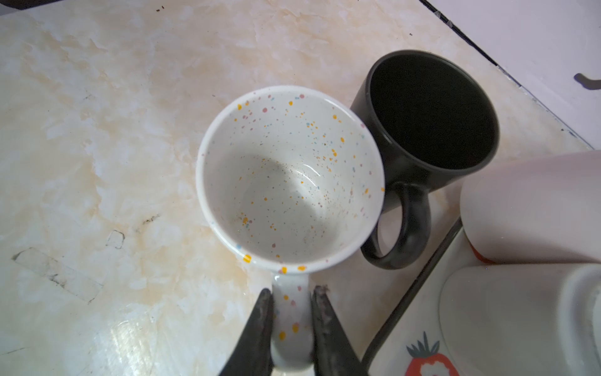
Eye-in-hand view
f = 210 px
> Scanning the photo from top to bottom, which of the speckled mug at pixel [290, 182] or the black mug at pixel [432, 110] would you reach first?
the black mug
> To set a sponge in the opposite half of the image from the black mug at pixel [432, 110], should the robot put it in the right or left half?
left
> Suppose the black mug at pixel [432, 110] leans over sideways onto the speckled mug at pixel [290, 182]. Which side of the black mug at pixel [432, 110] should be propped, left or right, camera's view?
left
